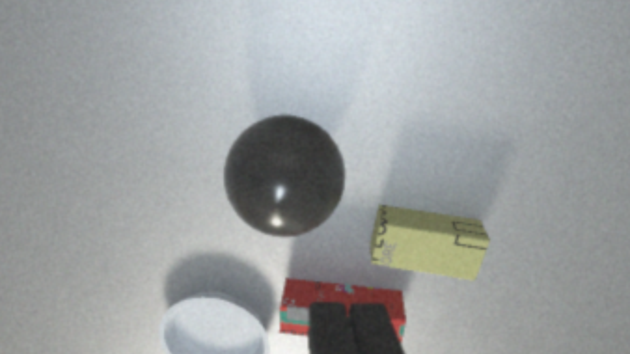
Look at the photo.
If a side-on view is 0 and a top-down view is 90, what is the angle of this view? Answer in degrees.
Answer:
64°.
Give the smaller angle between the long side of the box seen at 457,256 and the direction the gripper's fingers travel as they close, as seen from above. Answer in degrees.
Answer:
5°.
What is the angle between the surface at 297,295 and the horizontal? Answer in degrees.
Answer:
90°.
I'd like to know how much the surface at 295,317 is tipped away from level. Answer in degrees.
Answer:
2°.
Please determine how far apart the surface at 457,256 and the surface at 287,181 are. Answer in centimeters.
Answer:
12.0 cm.
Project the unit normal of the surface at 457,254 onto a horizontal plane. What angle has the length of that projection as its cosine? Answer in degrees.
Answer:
90°.
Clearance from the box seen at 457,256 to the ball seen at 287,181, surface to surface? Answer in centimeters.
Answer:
3.1 cm.
